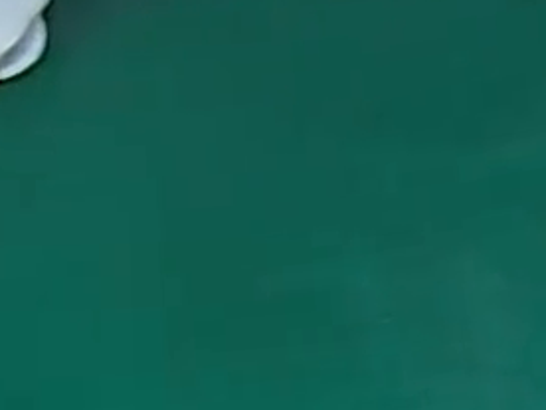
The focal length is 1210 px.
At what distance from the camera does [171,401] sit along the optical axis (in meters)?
0.547

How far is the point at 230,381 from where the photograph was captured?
0.554 meters

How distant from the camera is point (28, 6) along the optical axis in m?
0.713

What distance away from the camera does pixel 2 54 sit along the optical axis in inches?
27.32

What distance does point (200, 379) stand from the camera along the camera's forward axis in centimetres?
55.5
